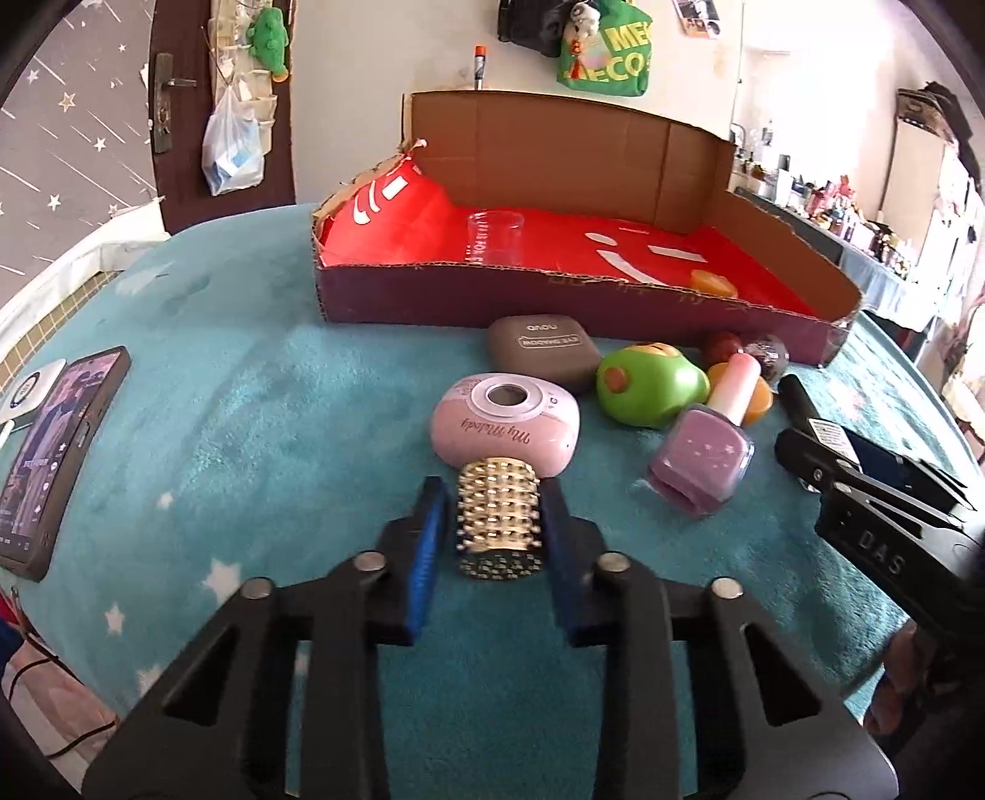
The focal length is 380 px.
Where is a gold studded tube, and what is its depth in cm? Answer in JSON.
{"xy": [497, 490], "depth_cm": 10.7}
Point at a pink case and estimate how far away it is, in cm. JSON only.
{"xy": [535, 429], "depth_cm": 12.2}
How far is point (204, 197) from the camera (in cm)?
67.9
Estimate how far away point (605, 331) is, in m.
0.202
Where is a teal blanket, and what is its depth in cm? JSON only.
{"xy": [261, 440], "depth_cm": 13.6}
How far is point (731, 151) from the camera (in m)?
0.296
